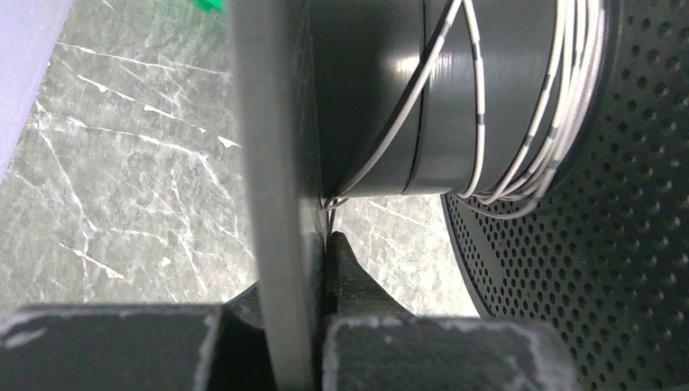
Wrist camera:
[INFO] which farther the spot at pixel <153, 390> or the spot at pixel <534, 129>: the spot at pixel <534, 129>
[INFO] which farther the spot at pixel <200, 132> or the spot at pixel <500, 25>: the spot at pixel <200, 132>
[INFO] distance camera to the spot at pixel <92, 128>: 0.529 metres
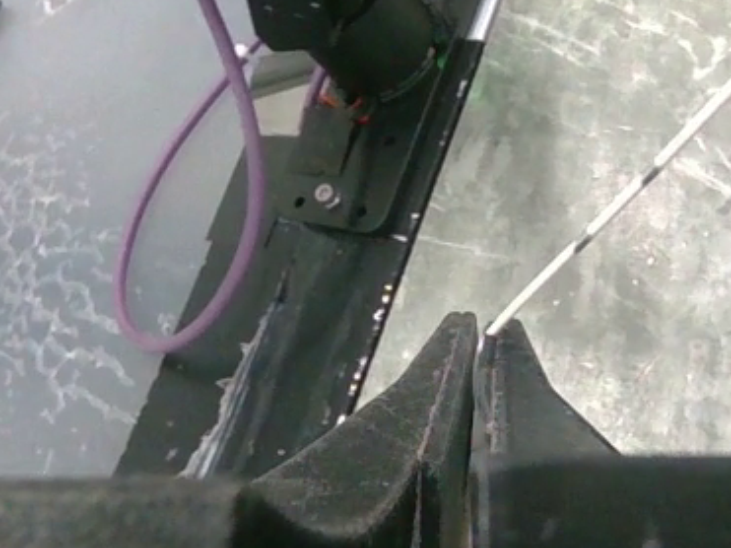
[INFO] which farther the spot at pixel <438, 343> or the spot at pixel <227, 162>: the spot at pixel <227, 162>
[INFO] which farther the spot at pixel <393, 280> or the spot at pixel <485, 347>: the spot at pixel <393, 280>
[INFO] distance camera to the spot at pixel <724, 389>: 0.315 metres
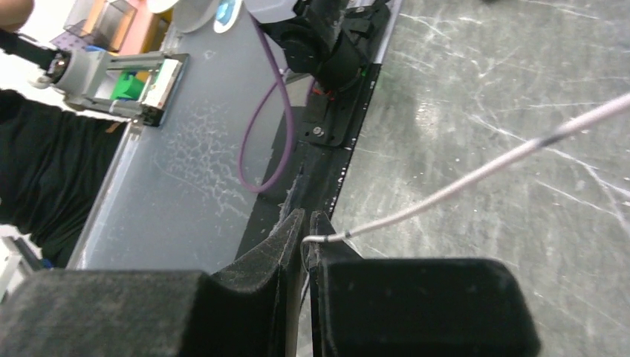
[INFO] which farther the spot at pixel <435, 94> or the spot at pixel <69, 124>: the spot at pixel <69, 124>
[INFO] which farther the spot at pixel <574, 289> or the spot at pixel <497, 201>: the spot at pixel <497, 201>
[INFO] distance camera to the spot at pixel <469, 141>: 0.320 metres
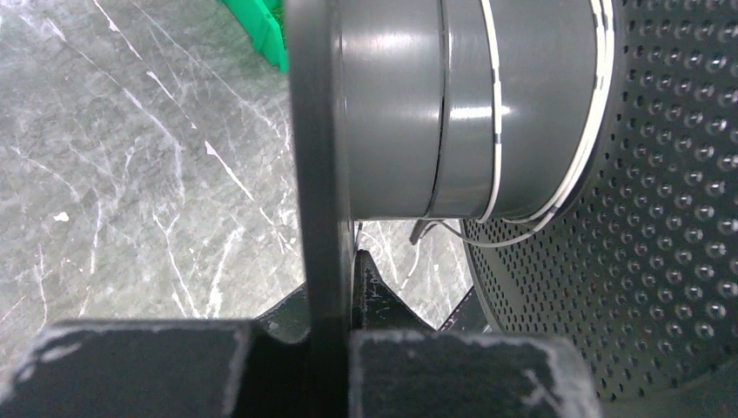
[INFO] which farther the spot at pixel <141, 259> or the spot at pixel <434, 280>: the spot at pixel <434, 280>
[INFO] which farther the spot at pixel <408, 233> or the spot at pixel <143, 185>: the spot at pixel <408, 233>
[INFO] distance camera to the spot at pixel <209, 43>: 0.534 metres
